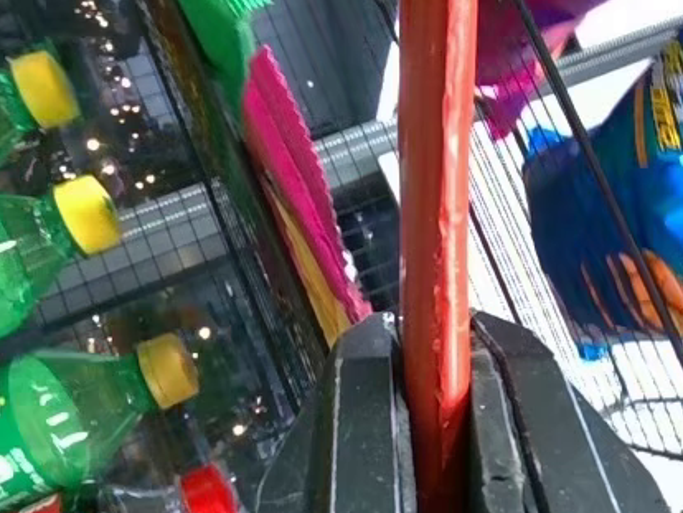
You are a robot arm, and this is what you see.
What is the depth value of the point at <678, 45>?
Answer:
Approximately 25.7 cm
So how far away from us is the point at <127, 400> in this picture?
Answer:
Approximately 28.5 cm
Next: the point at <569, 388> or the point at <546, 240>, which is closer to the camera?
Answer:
The point at <569, 388>
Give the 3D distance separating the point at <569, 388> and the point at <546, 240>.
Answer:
Approximately 31.8 cm
